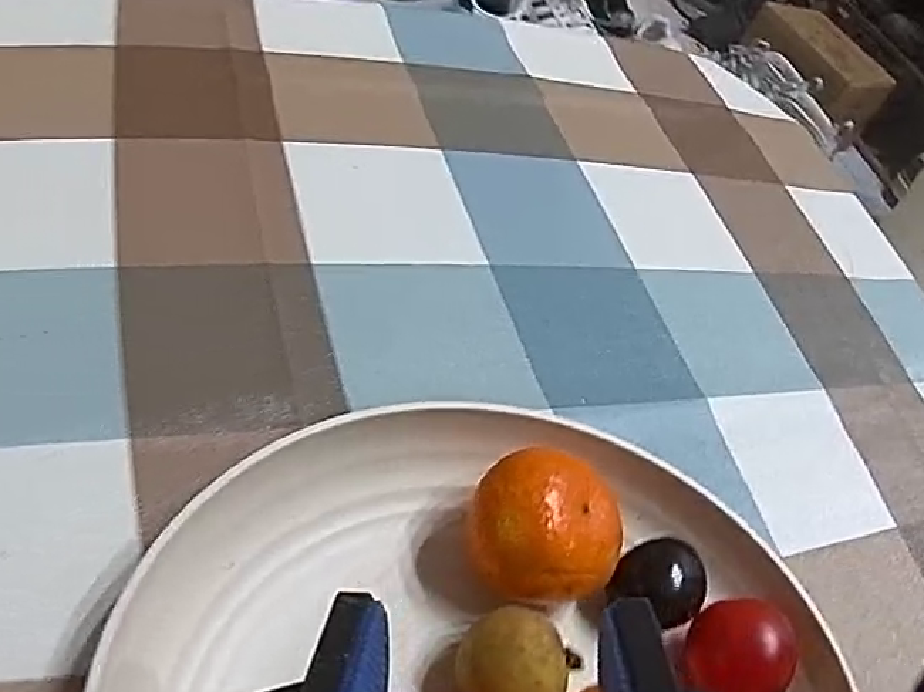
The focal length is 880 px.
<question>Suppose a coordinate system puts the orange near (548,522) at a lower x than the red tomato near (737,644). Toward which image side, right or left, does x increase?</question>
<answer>Right.</answer>
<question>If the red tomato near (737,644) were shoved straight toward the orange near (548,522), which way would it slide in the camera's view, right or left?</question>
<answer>Left.</answer>
